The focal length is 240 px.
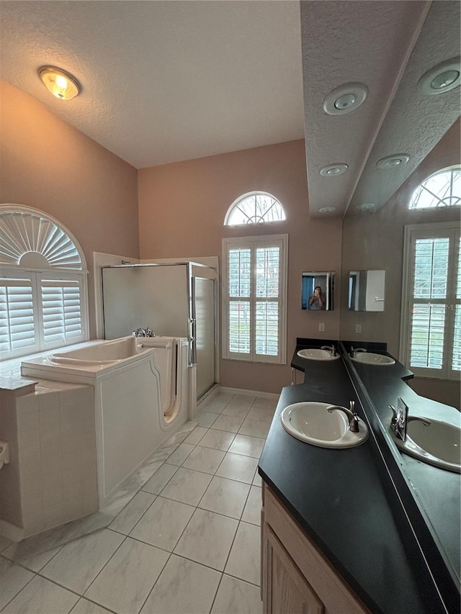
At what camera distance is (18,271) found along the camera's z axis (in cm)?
221

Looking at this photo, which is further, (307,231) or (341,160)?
(307,231)

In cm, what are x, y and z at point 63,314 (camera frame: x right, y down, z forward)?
(-186, 8, 266)

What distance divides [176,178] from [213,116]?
1.13 meters

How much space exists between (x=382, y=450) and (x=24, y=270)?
3023 millimetres

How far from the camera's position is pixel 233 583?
1232mm

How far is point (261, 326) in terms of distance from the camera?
3.25 m

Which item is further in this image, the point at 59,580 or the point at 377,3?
the point at 59,580

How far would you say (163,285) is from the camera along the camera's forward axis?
9.34ft

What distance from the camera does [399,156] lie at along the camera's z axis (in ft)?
3.77

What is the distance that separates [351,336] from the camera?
2.12 m

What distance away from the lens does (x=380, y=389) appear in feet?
3.64

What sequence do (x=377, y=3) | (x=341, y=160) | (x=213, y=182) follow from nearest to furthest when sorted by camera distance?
(x=377, y=3) < (x=341, y=160) < (x=213, y=182)

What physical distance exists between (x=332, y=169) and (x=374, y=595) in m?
2.05

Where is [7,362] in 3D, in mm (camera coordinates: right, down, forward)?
(-1969, 490, 2100)

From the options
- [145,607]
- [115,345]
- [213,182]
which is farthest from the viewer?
[213,182]

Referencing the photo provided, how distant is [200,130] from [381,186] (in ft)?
7.64

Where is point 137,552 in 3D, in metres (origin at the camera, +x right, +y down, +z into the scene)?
(-0.54, 1.42, 1.37)

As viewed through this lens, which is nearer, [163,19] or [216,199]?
[163,19]

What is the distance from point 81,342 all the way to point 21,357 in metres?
0.63

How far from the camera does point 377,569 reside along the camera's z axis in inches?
23.9

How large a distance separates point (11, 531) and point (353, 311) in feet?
9.34

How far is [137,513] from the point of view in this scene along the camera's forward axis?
1.62 meters
